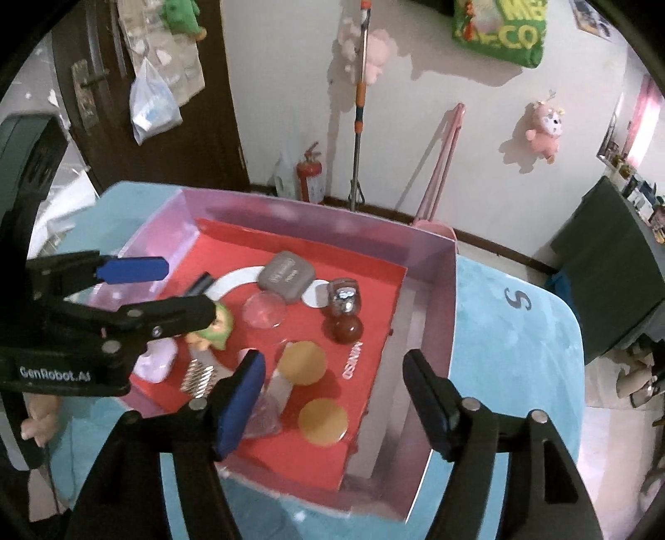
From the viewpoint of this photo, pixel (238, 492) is 0.150 m away.
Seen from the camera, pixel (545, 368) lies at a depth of 0.203 m.
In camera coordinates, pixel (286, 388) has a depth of 0.203 m.
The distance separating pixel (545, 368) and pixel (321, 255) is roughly 0.287 m.
